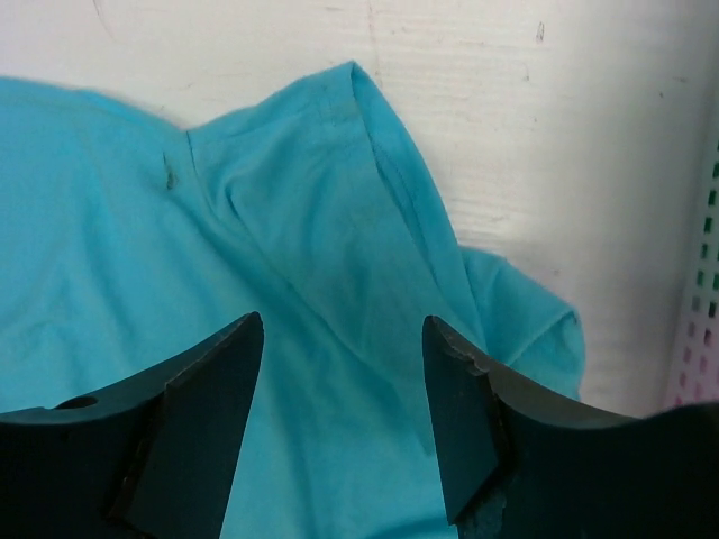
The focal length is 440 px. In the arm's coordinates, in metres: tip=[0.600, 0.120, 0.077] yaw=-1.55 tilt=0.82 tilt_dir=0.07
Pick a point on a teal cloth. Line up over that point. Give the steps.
Teal cloth: pixel (293, 210)
Spot straight below the gripper: (351, 306)
Gap right in the picture ≈ -0.025 m
Gap up in the picture ≈ 0.042 m
Picture right, in the arm's axes = (cos(yaw), sin(yaw)) = (cos(-1.55), sin(-1.55)) = (0.021, -1.000)
Picture up, in the arm's axes = (-sin(yaw), cos(yaw)) = (1.000, 0.021)
Move = gap right × picture right + gap up × picture up = -0.025 × (0.021, -1.000) + 0.042 × (1.000, 0.021) = (0.041, 0.026) m
Goal = tip + move = (0.600, 0.120) + (0.041, 0.026) = (0.641, 0.146) m
Length of the move = √(0.041² + 0.026²) = 0.049 m
Lined up already (within 0.02 m)? 0.049 ≥ 0.02, so no
